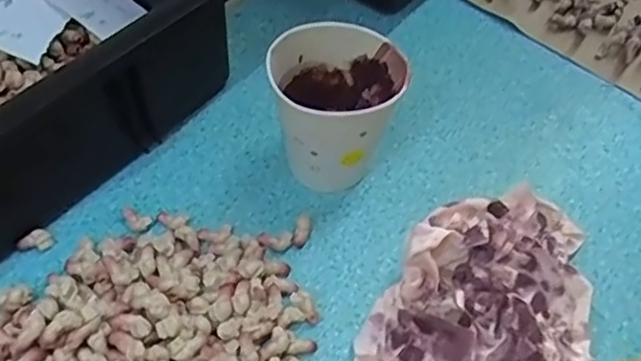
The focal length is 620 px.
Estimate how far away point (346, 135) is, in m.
0.328
